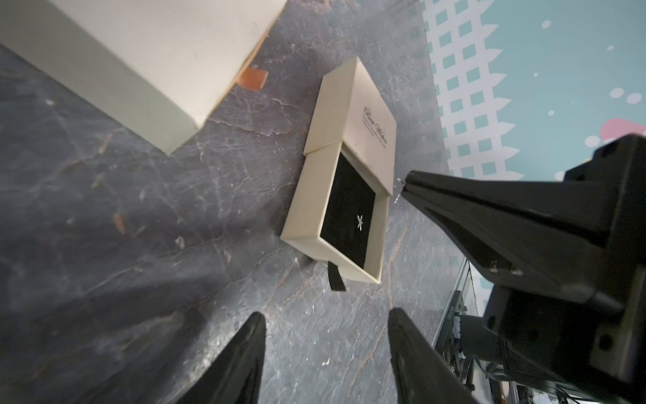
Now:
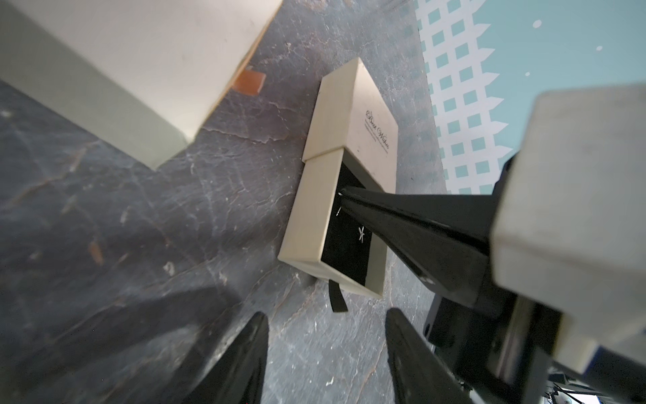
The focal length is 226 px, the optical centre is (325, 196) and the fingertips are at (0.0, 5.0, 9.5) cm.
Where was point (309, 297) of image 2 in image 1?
[307, 281]
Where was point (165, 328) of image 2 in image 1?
[175, 293]
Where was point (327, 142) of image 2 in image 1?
[326, 137]
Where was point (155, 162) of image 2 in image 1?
[169, 147]
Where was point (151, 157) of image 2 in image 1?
[166, 143]
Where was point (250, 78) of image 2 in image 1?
[254, 75]
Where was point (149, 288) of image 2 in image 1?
[163, 258]
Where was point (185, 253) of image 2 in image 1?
[194, 230]
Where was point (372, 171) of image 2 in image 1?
[370, 165]
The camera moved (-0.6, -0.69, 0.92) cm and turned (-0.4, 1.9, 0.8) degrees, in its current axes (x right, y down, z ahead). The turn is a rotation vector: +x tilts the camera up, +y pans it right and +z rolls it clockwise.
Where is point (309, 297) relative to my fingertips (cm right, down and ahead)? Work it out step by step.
Match in image 1: (307, 281)
Lens distortion: small
Without the rotation = (307, 281) rotated by (0.4, -1.9, -0.8) degrees = (301, 280)
Disparity in y = 280 - 297 = -17 px
Pixels from centre = 280 - 196 = 84 px
Depth = (focal length * move down - pixels from centre * move ahead) / disparity = (226 * (-0.69) - 84 * 0.92) / (-17) = (-155.94 - 77.28) / (-17) = -233.22 / (-17) = 13.7 cm
Right of the camera: about -1.0 cm
Down from the camera: about 5.8 cm
From the fingertips = (right, down, depth) - fingertips = (-1.0, 5.8, 13.7) - (0.0, 5.0, 9.5) = (-1.0, 0.8, 4.2) cm
Between the fingers? no
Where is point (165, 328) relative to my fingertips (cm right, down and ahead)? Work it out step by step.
Match in image 1: (175, 293)
Lens distortion: small
Without the rotation = (175, 293) rotated by (0.4, -1.9, -0.8) degrees = (166, 296)
Disparity in y = 296 - 328 = -32 px
Pixels from centre = 296 - 196 = 100 px
Depth = (focal length * move down - pixels from centre * move ahead) / disparity = (226 * (-0.69) - 100 * 0.92) / (-32) = (-155.94 - 92) / (-32) = -247.94 / (-32) = 7.7 cm
Right of the camera: about -5.5 cm
Down from the camera: about 4.2 cm
From the fingertips = (right, down, depth) - fingertips = (-5.5, 4.2, 7.7) - (0.0, 5.0, 9.5) = (-5.5, -0.8, -1.8) cm
Between the fingers? no
